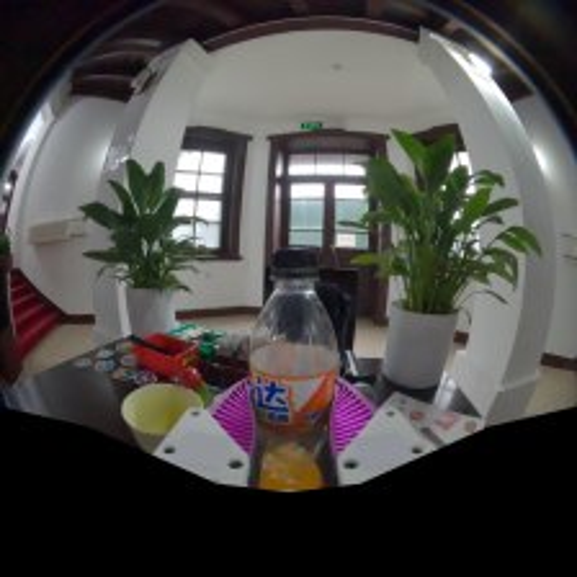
the point at (369, 137) ↔ the bottle at (294, 382) distance (cm): 367
how much farther the point at (361, 104) is than the bottle at (294, 382) (cm): 213
Euclidean the point at (315, 122)–the point at (323, 142) (cm): 39
the point at (209, 307) z-depth (cm): 329
the point at (315, 122) depth from viewpoint (cm): 282
farther from lens, the point at (369, 137) or the point at (163, 207): point at (369, 137)
the point at (238, 204) camera range (cm): 325
the point at (323, 142) z distance from camera (cm): 306
